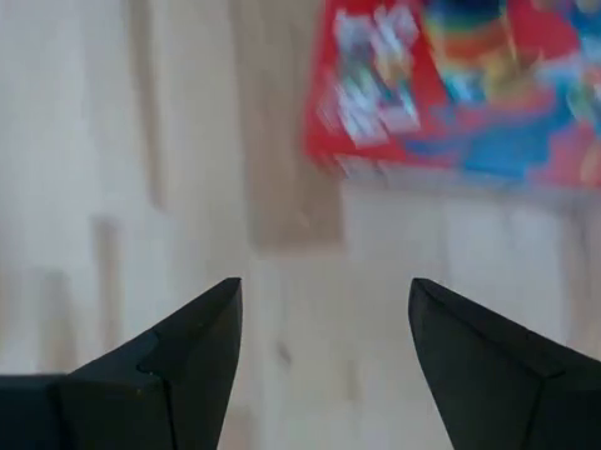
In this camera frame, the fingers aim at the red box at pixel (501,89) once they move up.
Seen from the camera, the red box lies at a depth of 5 inches.
